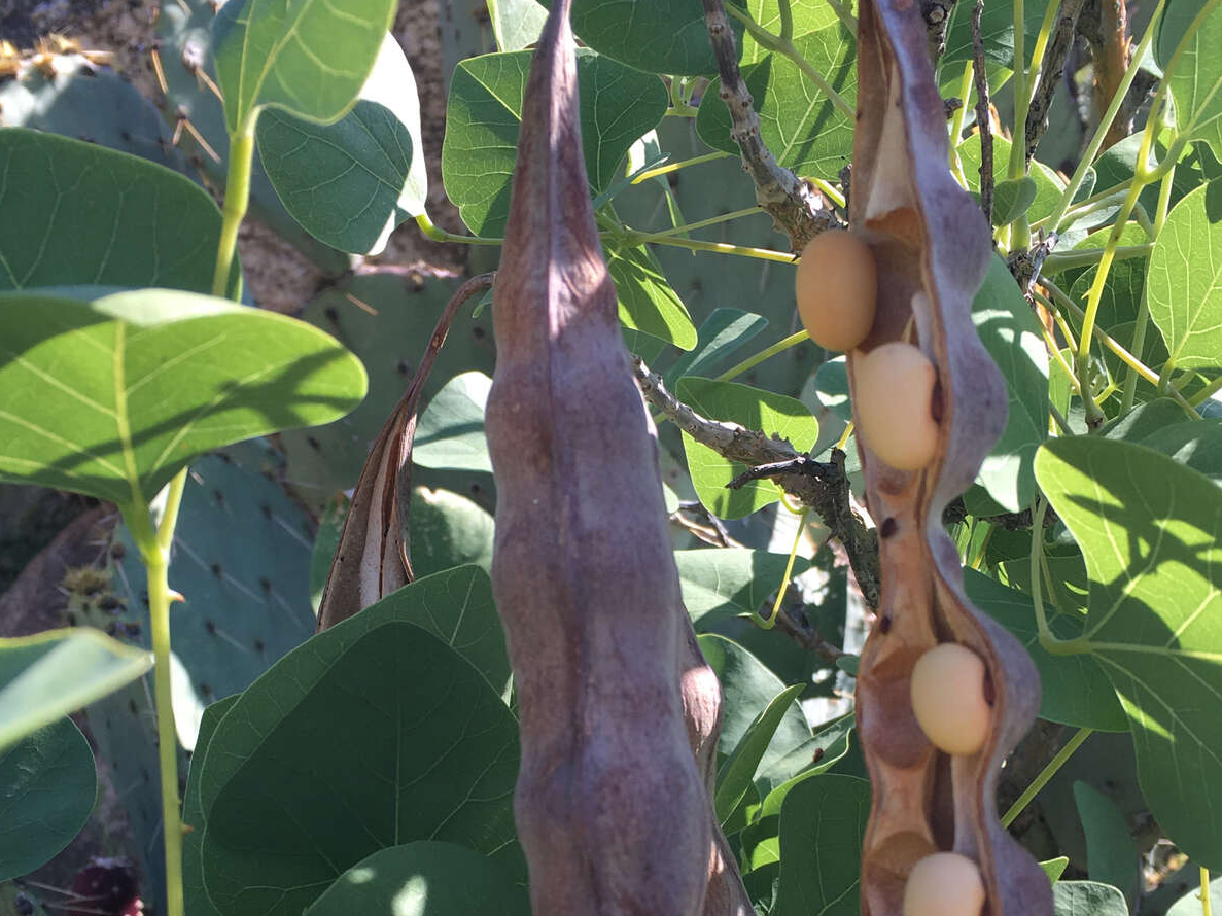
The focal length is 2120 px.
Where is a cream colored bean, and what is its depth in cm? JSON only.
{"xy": [897, 406], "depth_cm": 22.9}
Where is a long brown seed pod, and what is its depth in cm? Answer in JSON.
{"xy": [907, 508], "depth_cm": 23.7}
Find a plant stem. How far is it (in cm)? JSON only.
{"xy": [175, 894], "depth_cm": 22.6}
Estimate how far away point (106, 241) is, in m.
0.237
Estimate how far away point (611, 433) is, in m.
0.225
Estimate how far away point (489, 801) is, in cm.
28.0
